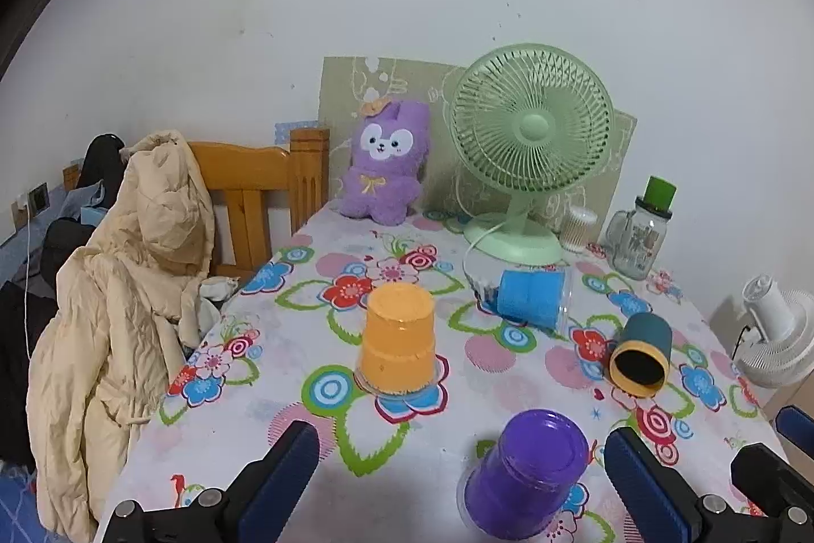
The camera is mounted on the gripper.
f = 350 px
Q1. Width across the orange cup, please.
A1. 58 millimeters

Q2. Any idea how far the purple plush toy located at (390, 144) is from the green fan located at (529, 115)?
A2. 249 millimeters

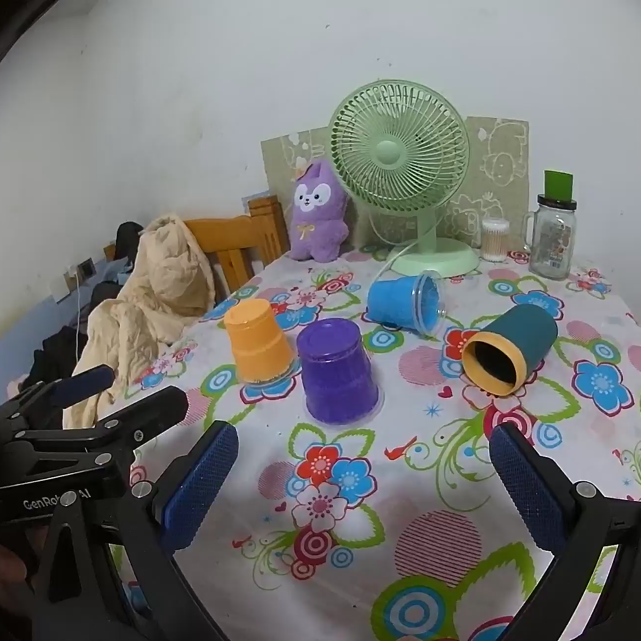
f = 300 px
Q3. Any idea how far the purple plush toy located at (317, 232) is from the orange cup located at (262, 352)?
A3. 367 millimeters

